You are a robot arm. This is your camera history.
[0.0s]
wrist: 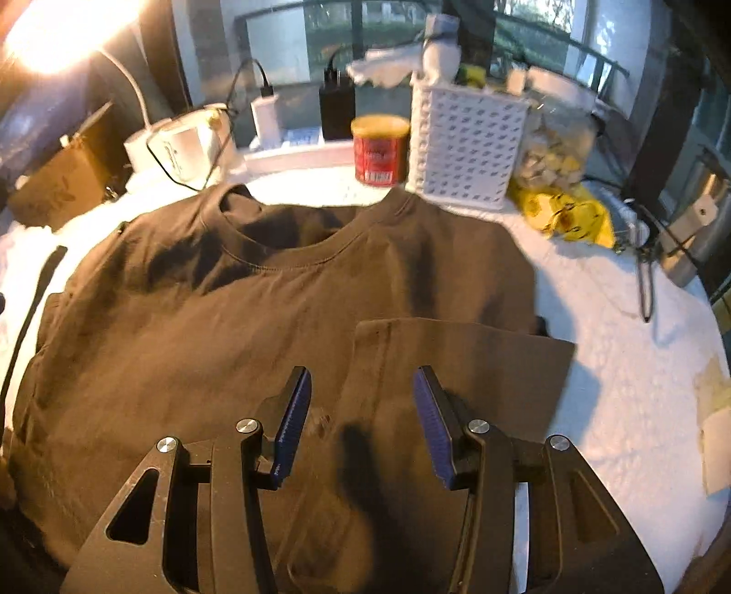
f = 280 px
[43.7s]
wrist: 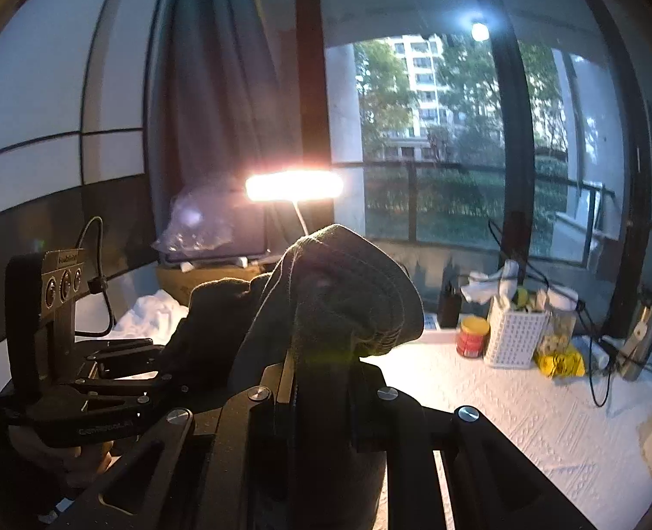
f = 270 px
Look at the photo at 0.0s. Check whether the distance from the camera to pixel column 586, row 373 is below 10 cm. No
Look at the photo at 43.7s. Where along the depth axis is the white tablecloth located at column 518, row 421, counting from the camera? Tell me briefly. Looks like 25.6 cm.
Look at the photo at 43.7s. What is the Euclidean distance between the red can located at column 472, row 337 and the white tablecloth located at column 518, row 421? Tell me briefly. roughly 17.7 cm
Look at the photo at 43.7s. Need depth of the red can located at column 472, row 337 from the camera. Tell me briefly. About 40.5 cm from the camera.
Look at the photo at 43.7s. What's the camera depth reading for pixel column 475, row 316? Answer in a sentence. The camera is 46.6 cm from pixel column 475, row 316.
